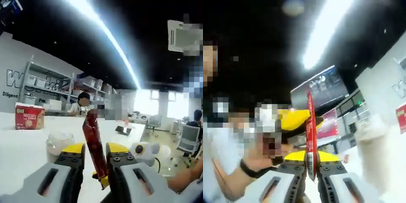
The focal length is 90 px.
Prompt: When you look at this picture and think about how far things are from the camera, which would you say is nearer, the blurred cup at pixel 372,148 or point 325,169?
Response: Point 325,169

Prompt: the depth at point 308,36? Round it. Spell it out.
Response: One hundred fifty-four centimetres

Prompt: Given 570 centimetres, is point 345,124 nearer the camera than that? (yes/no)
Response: Yes

